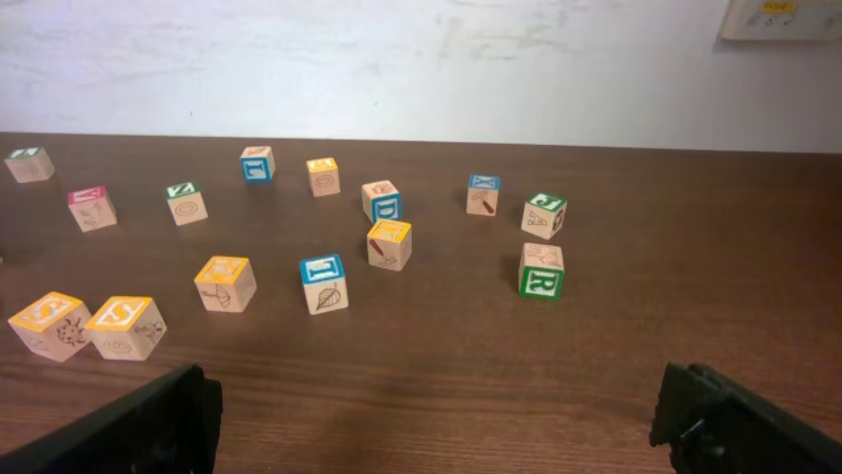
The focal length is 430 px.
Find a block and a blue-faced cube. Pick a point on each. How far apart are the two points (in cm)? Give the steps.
Block: pixel (48, 324), depth: about 27.3 cm
Blue-faced cube: pixel (255, 158), depth: about 49.0 cm
Gap across the image: about 15.5 cm
Depth gap = 49.0 - 27.3 = 21.7 cm
Total distance = sqrt(gap across the image^2 + depth gap^2) = sqrt(15.5^2 + 21.7^2) = 26.7 cm
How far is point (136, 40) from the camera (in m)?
0.551
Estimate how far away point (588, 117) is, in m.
0.575
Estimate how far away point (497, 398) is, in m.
0.264
